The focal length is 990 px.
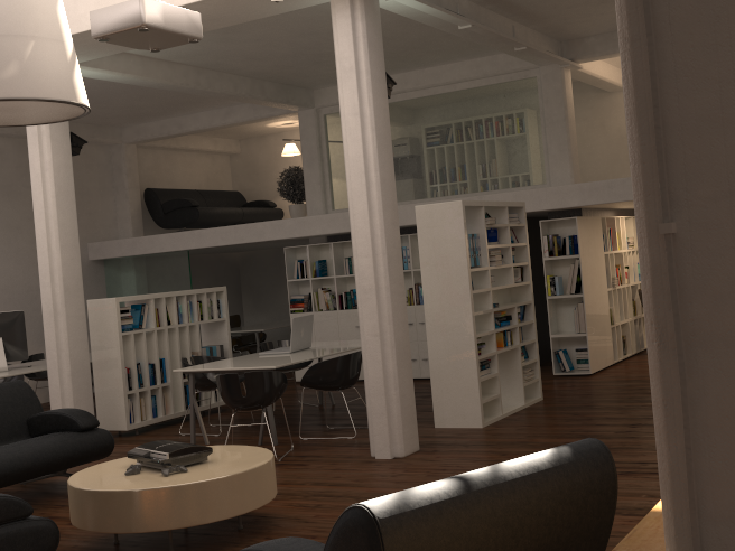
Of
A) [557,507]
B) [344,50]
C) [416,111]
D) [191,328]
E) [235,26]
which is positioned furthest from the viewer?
[416,111]

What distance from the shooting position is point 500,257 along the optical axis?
1257 cm

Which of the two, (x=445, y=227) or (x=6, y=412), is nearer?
(x=6, y=412)

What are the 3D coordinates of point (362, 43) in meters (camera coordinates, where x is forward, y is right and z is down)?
(10.37, -0.05, -2.44)

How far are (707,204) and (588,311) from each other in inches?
519

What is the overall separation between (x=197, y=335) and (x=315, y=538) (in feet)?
25.1

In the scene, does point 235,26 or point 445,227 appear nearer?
point 445,227

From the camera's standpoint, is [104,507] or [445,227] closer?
[104,507]

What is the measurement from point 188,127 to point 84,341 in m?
7.69

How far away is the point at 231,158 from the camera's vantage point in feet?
79.5

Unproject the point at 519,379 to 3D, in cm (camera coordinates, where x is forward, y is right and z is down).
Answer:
(1295, 198, 135)

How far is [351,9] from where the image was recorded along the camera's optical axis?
1036 cm

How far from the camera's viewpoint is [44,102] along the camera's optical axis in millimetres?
8405

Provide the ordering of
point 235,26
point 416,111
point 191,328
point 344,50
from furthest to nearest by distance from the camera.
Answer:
point 416,111
point 191,328
point 235,26
point 344,50

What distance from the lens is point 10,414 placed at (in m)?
10.6

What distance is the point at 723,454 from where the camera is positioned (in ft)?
8.51

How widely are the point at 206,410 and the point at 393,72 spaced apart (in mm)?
6543

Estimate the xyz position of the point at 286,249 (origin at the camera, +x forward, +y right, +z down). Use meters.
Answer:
(18.21, -1.48, -0.48)

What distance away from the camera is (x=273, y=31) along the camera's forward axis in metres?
13.6

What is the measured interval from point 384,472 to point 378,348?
1315mm

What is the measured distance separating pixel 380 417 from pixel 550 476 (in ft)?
20.2

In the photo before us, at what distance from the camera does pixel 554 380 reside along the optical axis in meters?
15.4

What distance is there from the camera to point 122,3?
25.0 feet
